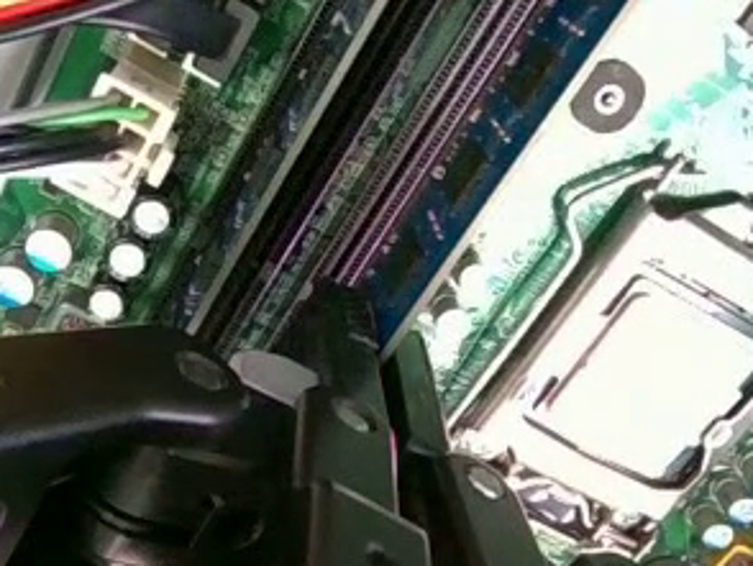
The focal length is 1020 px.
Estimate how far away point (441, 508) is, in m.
0.127
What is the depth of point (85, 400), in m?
0.103
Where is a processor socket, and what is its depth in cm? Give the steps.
Position in the image: (682, 329)
Edge pixels: (545, 474), (752, 246)
Size in pixels = sqrt((752 - 545)**2 + (474 - 246)**2) = 308 px
Physical size ~ 5.5 cm
Distance from the camera = focal length * physical size / size in pixels = 1020 * 5.5 / 308 = 18.2 cm
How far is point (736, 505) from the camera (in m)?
0.197
